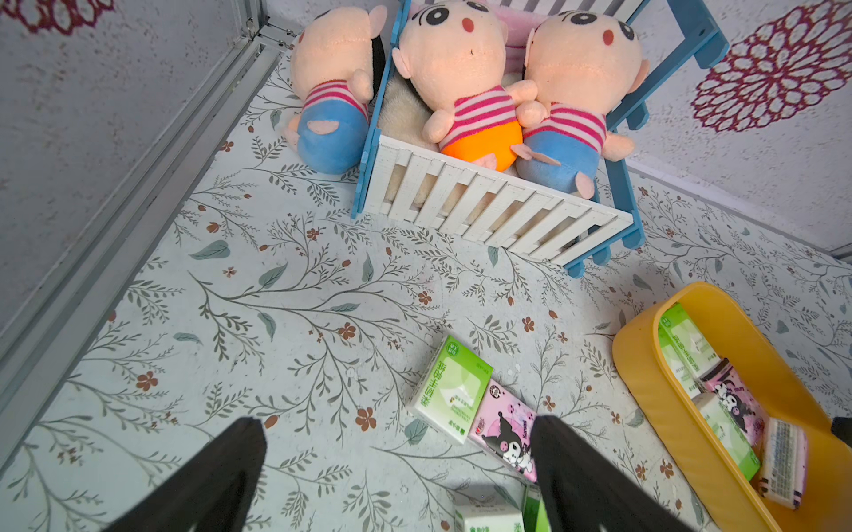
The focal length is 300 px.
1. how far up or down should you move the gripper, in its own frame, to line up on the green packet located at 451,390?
12.8 centimetres down
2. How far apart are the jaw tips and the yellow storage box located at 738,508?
39.7 centimetres
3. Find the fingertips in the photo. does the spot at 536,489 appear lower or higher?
lower
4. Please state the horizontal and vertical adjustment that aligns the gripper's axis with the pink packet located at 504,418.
8.9 centimetres right / 15.1 centimetres down
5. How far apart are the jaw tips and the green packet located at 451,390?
18.6 centimetres
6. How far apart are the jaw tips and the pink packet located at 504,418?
21.2 centimetres
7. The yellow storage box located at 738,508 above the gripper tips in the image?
no
